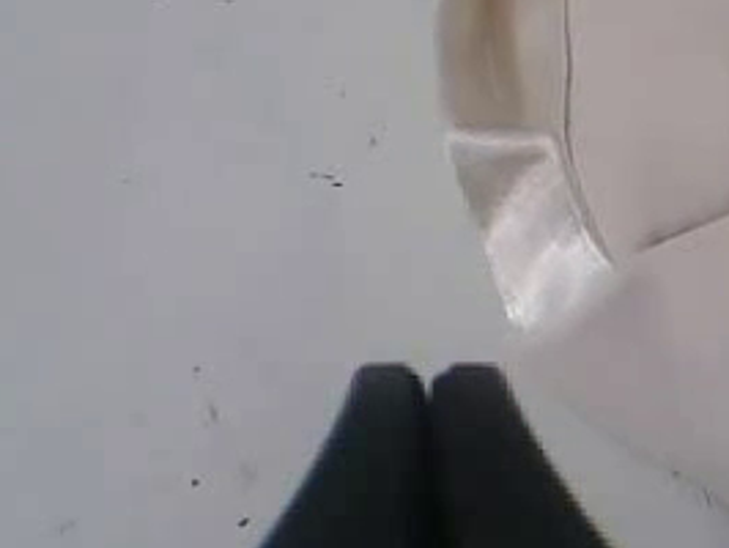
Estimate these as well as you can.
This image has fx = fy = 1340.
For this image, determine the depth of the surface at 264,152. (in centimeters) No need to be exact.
32 cm.
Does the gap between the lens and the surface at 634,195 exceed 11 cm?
Yep.
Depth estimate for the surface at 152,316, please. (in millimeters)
292 mm.
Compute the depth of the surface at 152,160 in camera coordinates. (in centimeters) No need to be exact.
32 cm.
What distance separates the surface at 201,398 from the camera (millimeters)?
276 mm.
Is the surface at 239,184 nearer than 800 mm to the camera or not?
Yep.
